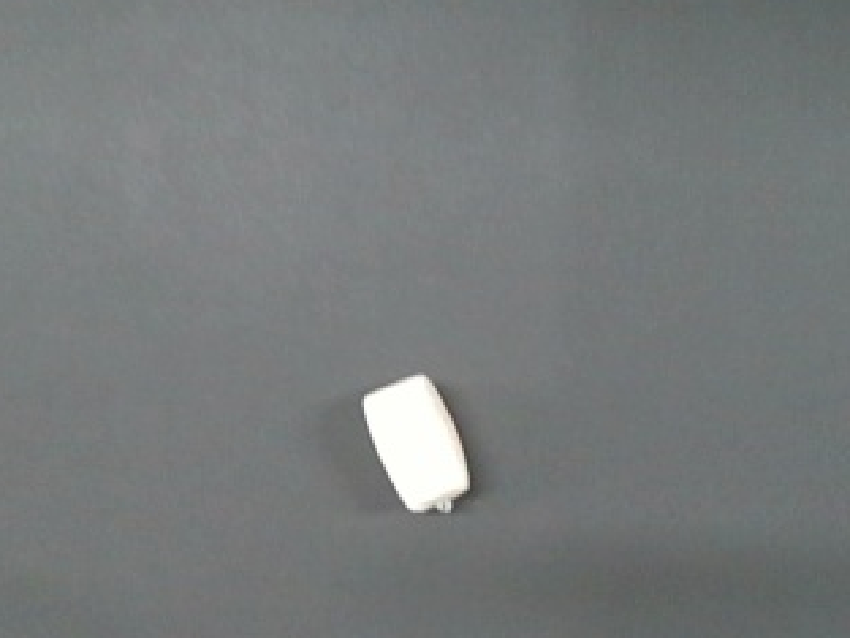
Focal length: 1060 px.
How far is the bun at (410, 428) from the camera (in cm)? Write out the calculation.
True size ~ 6.6 cm
Edges: (389, 386), (450, 507)
Size in the image = sqrt((450 - 389)**2 + (507 - 386)**2) = 136 px
Distance = focal length * true size / size in the image = 1060 * 6.6 / 136 = 51.4 cm
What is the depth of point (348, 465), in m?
0.547
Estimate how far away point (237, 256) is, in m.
0.532
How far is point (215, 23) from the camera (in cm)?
51.2
